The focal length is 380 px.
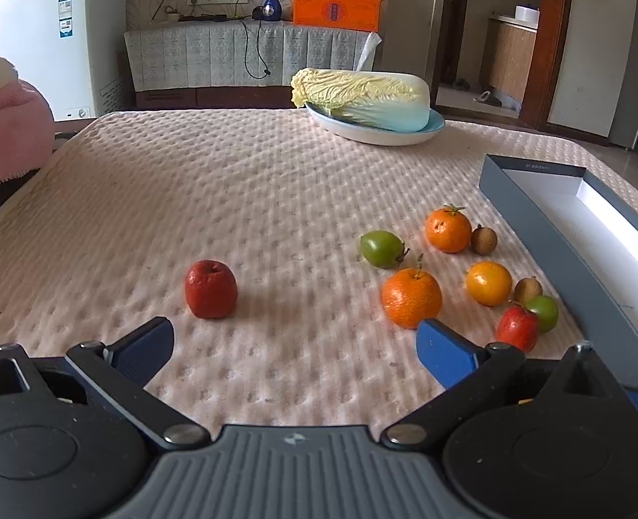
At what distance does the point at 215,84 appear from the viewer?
1614 millimetres

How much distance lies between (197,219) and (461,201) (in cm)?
26.4

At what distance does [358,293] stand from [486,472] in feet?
0.688

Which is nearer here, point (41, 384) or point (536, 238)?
point (41, 384)

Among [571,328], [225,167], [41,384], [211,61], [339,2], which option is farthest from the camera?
[211,61]

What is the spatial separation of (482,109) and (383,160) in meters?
2.688

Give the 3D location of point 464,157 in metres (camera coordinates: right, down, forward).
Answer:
(0.201, -0.136, 0.477)

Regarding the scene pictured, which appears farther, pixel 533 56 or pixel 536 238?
pixel 533 56

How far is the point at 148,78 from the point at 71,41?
0.454 meters

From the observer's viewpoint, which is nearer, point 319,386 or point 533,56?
point 319,386

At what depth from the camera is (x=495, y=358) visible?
0.094 m

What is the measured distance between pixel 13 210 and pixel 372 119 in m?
0.453

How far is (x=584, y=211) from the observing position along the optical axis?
38.7 centimetres

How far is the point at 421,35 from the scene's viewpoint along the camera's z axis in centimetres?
187.6

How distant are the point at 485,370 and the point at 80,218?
13.12 inches

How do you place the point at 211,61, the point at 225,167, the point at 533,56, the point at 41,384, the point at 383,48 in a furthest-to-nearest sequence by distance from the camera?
the point at 533,56 → the point at 383,48 → the point at 211,61 → the point at 225,167 → the point at 41,384

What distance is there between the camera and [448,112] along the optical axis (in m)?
2.325

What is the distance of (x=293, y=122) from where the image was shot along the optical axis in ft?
1.662

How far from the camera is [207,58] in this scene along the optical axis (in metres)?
1.529

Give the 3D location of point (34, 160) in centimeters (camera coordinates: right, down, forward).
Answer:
(-30.1, -10.1, 30.6)

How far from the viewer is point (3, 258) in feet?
0.769

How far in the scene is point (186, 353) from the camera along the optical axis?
203mm

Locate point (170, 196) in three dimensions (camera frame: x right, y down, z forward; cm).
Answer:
(-13.9, -5.9, 33.3)
